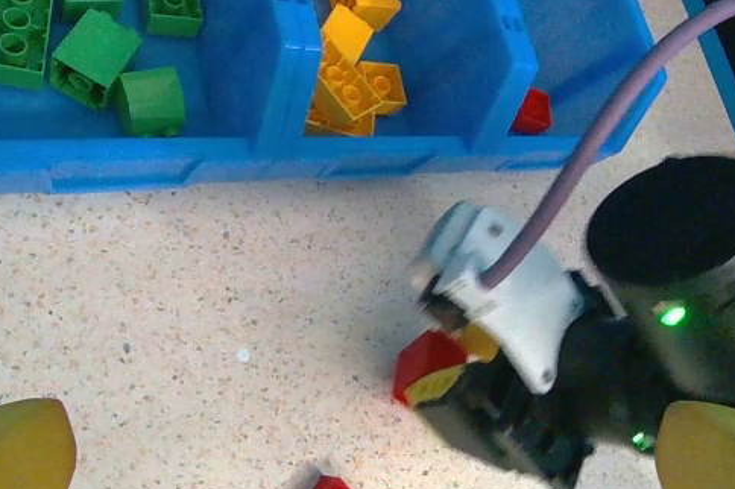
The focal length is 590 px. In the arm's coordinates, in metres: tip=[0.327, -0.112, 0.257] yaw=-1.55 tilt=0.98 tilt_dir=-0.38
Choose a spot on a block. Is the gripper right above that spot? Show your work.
Block: pixel (17, 0)
Where the gripper would land: (115, 452)
Gap right in the image ≈ -0.090 m
Gap up in the image ≈ 0.231 m
Image right, in the arm's axes = (cos(yaw), sin(yaw)) = (cos(-1.55), sin(-1.55)) = (0.021, -1.000)
Image up, in the arm's axes = (-sin(yaw), cos(yaw)) = (1.000, 0.021)
Move = gap right × image right + gap up × image up = -0.090 × (0.021, -1.000) + 0.231 × (1.000, 0.021) = (0.229, 0.095) m
New position = tip + move = (0.327, -0.112) + (0.229, 0.095) = (0.556, -0.017) m
Length of the move = √(0.229² + 0.095²) = 0.248 m
Lined up (within 0.02 m)? 0.248 ≥ 0.02, so no
